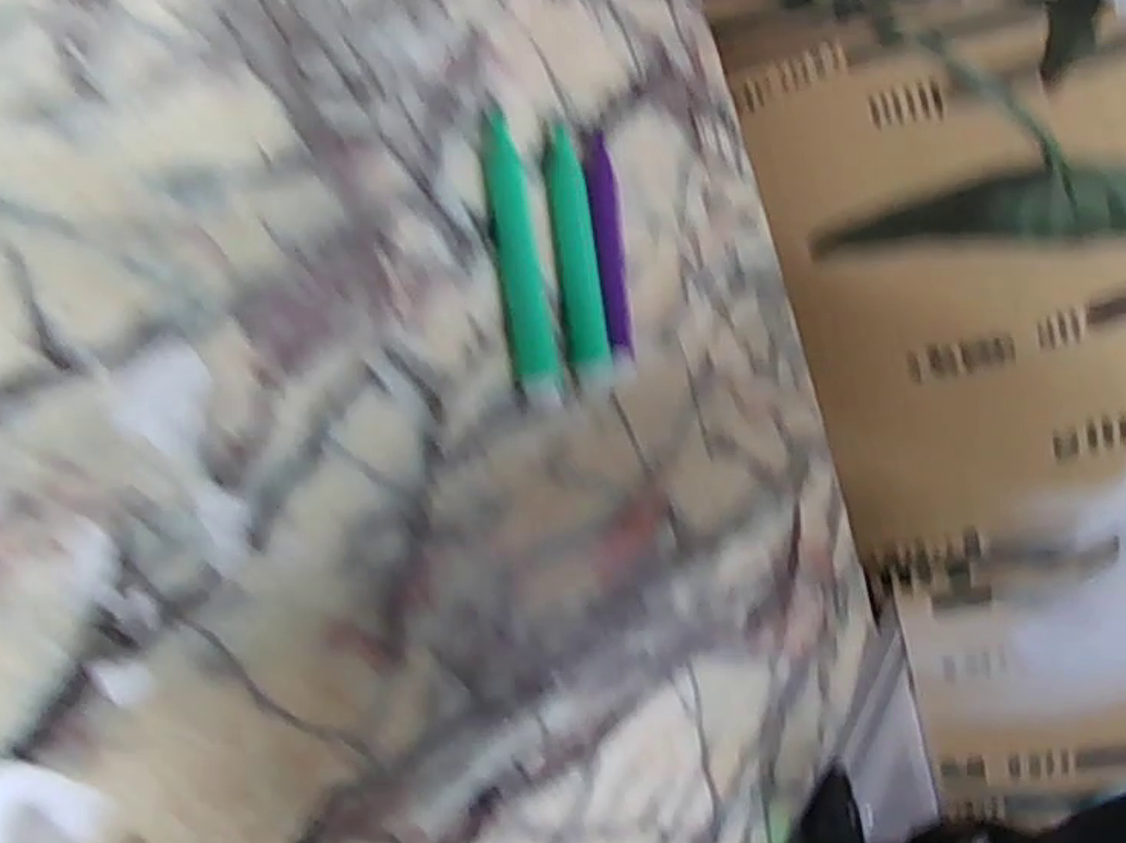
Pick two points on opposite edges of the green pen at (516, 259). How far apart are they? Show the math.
Physical span ~ 11.7 cm
Endpoints: (490, 117), (543, 400)
Span in pixels = sqrt((543 - 490)**2 + (400 - 117)**2) = 288 px
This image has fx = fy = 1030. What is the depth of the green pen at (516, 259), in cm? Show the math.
Distance from the camera = focal length * physical span / span in pixels = 1030 * 11.7 / 288 = 41.8 cm
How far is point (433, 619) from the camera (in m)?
0.319
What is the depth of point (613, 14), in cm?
53.4
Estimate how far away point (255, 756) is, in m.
0.240
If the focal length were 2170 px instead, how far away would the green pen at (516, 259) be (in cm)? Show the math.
Distance from the camera = focal length * physical span / span in pixels = 2170 * 11.7 / 288 = 88.2 cm
